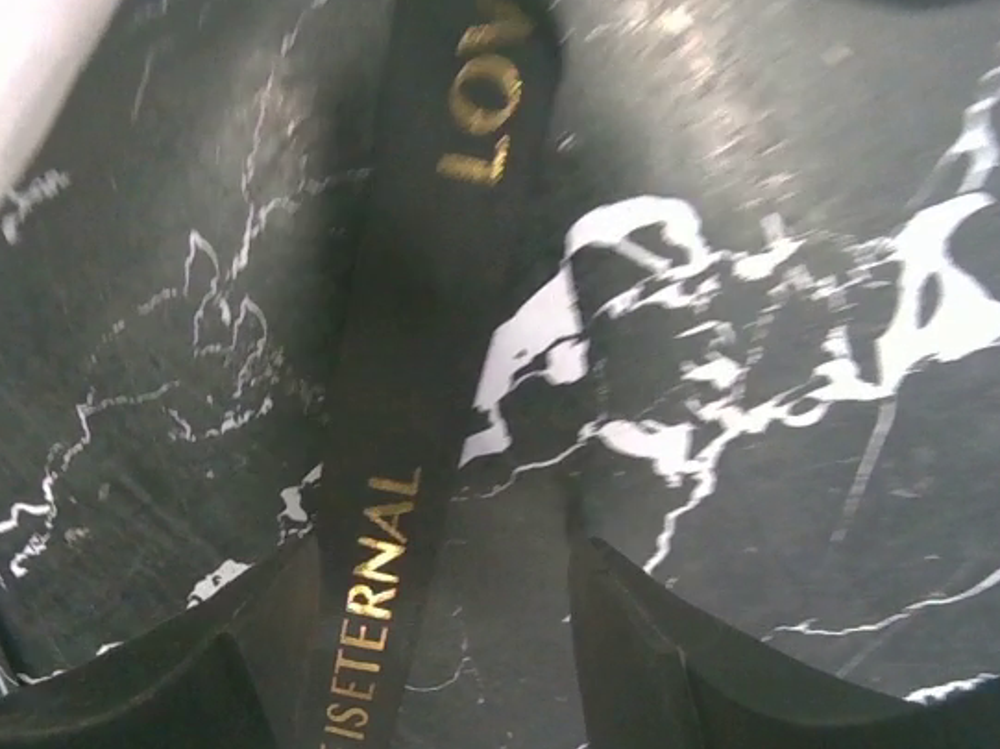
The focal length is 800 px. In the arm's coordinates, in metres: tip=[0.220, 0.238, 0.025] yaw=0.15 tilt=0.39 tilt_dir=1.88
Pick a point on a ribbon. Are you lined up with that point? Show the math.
Ribbon: at (379, 553)
Where the gripper would land: (445, 524)
Offset right in the picture ≈ -0.012 m
Offset up in the picture ≈ -0.008 m
Picture right, in the arm's axes = (cos(yaw), sin(yaw)) = (cos(0.15), sin(0.15)) = (0.989, 0.149)
Picture up, in the arm's axes = (-sin(yaw), cos(yaw)) = (-0.149, 0.989)
Move = offset right * picture right + offset up * picture up = -0.012 * (0.989, 0.149) + (-0.008) * (-0.149, 0.989) = (-0.011, -0.010) m
Target = tip + move = (0.220, 0.238) + (-0.011, -0.010) = (0.209, 0.228) m
Length of the move = sqrt((-0.011)^2 + (-0.010)^2) = 0.015 m
Lined up (within 0.02 m)? 0.015 < 0.02, so yes
